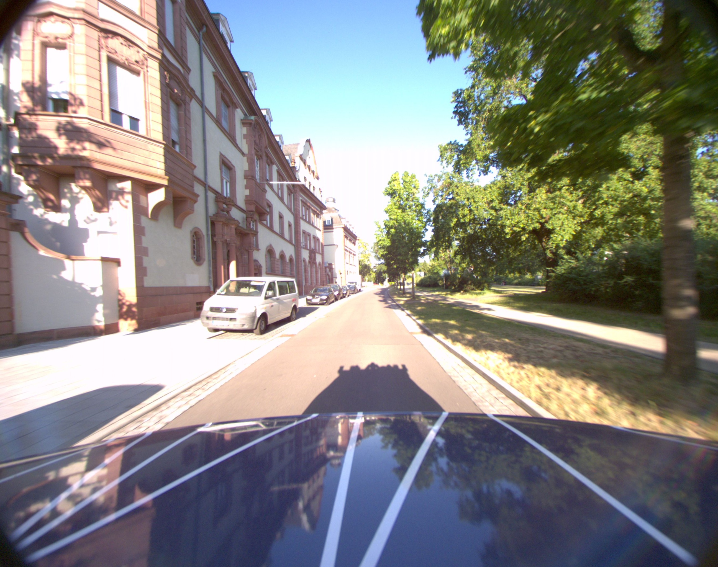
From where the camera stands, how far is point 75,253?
8216 millimetres

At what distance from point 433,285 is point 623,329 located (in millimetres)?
38277

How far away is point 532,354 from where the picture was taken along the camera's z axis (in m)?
7.02

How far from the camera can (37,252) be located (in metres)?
7.10

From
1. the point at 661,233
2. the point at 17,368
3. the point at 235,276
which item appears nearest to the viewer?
the point at 17,368

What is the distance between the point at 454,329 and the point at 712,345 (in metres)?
6.97

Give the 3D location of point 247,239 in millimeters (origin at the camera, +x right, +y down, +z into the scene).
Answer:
(-7552, -3157, 16920)

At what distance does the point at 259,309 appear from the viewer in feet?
27.1

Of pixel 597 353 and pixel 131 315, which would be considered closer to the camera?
pixel 597 353

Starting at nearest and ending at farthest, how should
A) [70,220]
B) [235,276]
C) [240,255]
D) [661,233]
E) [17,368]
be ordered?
[17,368]
[70,220]
[661,233]
[235,276]
[240,255]

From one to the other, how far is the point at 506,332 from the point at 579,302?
11.4ft

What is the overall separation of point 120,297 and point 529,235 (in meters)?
16.2

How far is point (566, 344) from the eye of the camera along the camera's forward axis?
785 cm

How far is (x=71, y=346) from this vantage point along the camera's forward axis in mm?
7482

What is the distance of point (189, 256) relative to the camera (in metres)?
11.5

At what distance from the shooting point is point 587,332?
29.6ft

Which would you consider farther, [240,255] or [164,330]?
[240,255]

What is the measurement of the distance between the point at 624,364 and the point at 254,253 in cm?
1998

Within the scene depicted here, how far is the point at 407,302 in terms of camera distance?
94.3ft

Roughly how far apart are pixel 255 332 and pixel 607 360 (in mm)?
9619

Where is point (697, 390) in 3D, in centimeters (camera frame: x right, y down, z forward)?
(328, 101, 245)

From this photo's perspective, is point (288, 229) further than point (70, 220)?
Yes

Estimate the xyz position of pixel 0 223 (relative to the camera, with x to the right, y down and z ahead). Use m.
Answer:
(-9.24, -1.61, 6.47)
